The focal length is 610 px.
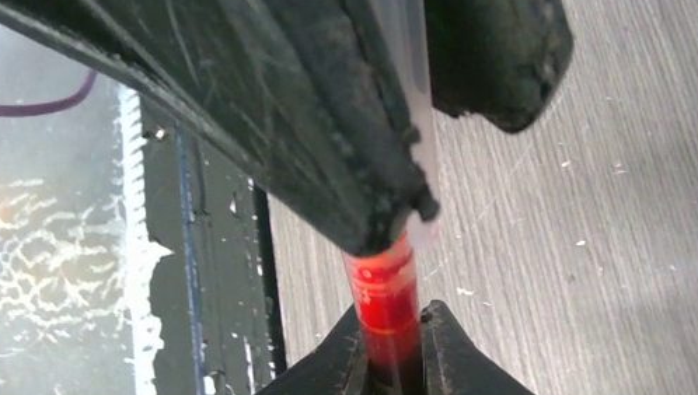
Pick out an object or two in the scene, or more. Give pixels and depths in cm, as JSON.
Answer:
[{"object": "red cap", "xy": [387, 294], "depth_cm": 9.4}, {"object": "pen", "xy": [419, 79], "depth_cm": 4.7}]

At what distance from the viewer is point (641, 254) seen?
225mm

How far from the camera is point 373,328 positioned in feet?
0.33

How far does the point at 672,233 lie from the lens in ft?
0.72

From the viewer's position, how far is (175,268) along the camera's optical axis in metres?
0.40

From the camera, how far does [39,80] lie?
57.4 centimetres

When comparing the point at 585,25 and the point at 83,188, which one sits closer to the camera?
the point at 585,25

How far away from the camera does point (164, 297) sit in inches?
15.96

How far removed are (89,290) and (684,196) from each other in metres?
0.41

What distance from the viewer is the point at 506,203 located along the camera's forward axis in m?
0.27

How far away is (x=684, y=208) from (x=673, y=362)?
5.8 centimetres

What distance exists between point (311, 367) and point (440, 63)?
0.06 meters

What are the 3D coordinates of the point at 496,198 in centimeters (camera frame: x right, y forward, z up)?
(6.7, 26.9, 0.0)

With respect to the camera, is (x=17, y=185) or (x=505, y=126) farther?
(x=17, y=185)

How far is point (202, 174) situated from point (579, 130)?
248mm

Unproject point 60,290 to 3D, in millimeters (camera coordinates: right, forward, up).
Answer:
(-222, 489, -73)

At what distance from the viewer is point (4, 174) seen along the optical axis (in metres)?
0.59

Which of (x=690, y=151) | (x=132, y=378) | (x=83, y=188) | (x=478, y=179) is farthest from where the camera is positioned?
(x=83, y=188)
